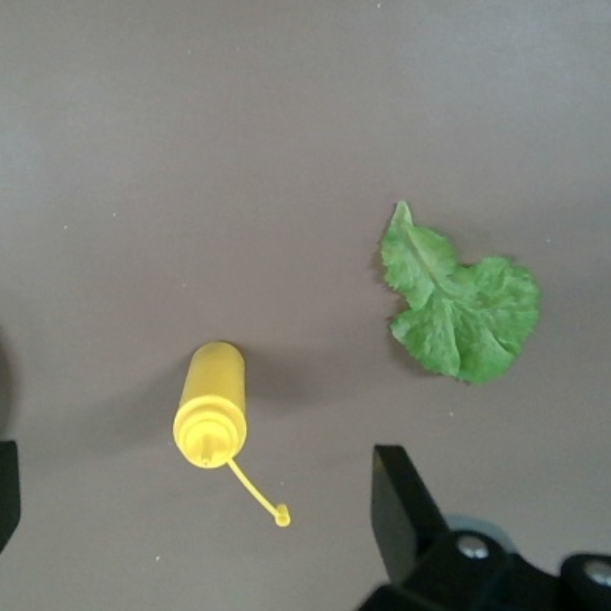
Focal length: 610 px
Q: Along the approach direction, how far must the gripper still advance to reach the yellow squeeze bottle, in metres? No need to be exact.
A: 0.21 metres
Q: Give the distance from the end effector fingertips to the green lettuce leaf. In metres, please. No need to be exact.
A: 0.41 metres
